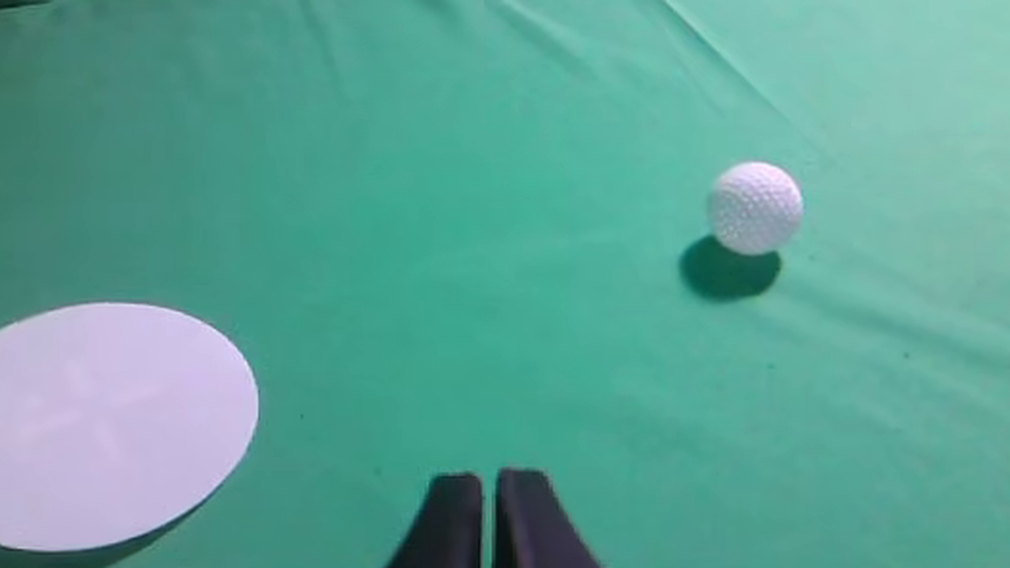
Of the two upright gridlines in a rule-of-thirds overlay, which one, left or right, is closer to the ball at <754, 209>? -> right
Would the round white plate at <90, 419> slide through a gap that the ball at <754, 209> only barely fits through? -> no
